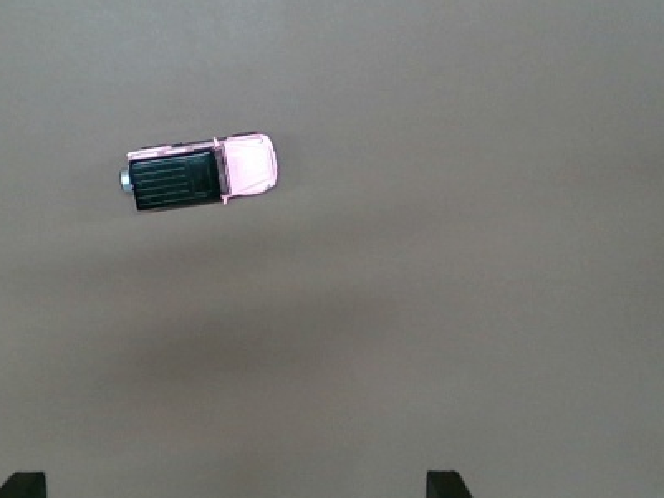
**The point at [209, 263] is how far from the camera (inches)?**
roughly 23.1 inches

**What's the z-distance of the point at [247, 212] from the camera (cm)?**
roughly 58.2 centimetres

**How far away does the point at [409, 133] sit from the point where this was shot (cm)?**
roughly 58.9 centimetres

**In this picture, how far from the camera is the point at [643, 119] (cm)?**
roughly 62.4 centimetres

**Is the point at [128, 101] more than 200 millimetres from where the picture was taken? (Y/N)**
Y

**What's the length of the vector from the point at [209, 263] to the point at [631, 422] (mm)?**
roughly 476 millimetres

